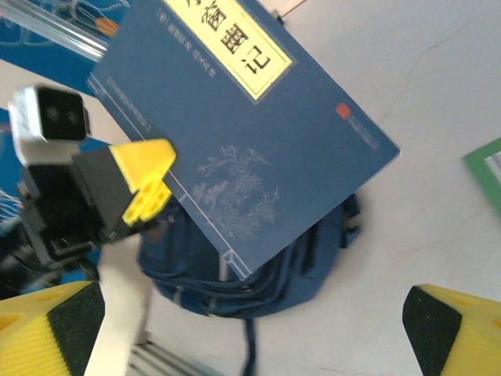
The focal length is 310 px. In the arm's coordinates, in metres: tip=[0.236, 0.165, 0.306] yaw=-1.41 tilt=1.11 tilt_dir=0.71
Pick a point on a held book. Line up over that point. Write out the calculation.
Held book: pixel (250, 133)
Where the gripper would land: (488, 314)
Gap right in the image ≈ -0.044 m
Gap up in the image ≈ 0.098 m
Image right, in the arm's axes = (cos(yaw), sin(yaw)) = (cos(-1.41), sin(-1.41)) = (0.160, -0.987)
Image up, in the arm's axes = (-sin(yaw), cos(yaw)) = (0.987, 0.160)
Move = gap right × image right + gap up × image up = -0.044 × (0.160, -0.987) + 0.098 × (0.987, 0.160) = (0.090, 0.059) m
Goal = tip + move = (0.236, 0.165) + (0.090, 0.059) = (0.326, 0.224) m
Distance to move = √(0.090² + 0.059²) = 0.108 m
Already lined up (within 0.02 m)? 0.108 ≥ 0.02, so no
